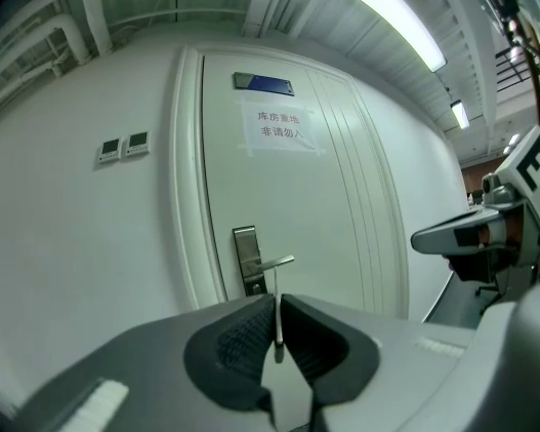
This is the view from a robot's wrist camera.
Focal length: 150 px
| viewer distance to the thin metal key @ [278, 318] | 96 mm. |
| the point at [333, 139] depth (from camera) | 654 mm. |
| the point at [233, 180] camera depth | 486 mm. |
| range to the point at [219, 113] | 503 mm. |
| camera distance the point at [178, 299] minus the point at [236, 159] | -115 mm. |
